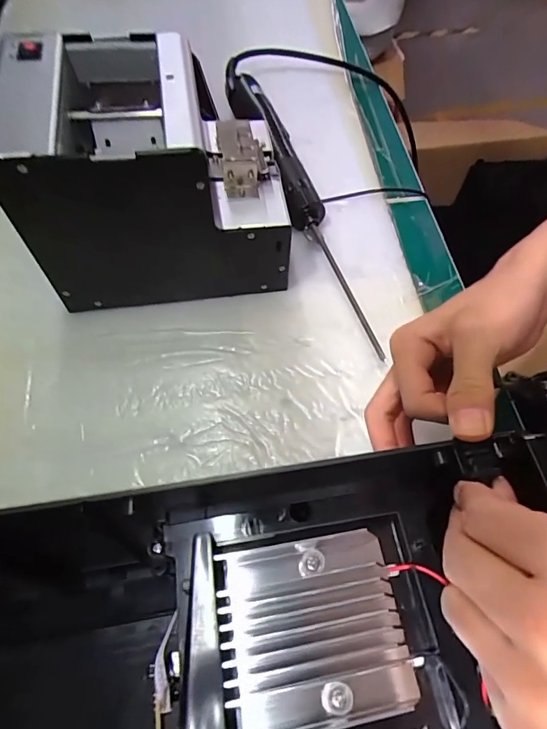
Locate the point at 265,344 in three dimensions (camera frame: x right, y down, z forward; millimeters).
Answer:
(-6, -16, 373)

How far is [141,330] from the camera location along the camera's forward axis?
0.378 meters

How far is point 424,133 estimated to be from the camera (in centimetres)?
111.2

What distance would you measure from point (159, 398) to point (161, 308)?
0.083 metres

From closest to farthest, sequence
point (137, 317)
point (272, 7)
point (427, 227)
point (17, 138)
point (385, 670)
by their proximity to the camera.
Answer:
point (385, 670) < point (17, 138) < point (137, 317) < point (427, 227) < point (272, 7)

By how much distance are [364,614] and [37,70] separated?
370mm

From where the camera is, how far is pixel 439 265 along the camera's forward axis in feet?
1.384

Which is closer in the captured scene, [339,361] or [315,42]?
[339,361]

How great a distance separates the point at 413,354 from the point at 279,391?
130mm

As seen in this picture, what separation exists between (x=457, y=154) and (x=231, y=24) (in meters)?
0.541

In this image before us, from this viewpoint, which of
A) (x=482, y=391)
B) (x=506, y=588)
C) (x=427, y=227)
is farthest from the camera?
(x=427, y=227)

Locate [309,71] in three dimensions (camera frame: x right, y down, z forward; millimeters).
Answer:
(42, -336, 536)

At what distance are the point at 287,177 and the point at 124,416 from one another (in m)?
0.248

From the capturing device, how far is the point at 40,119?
0.309m

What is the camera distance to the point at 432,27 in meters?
1.941

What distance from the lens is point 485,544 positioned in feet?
0.469

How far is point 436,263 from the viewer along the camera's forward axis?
424 millimetres

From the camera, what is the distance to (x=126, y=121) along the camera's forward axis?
0.315 m

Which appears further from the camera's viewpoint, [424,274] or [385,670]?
[424,274]

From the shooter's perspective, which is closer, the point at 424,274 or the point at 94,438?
the point at 94,438

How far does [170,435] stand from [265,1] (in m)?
0.715

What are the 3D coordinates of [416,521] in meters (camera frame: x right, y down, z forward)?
(0.074, 0.082, 0.228)

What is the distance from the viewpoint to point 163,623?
0.268m
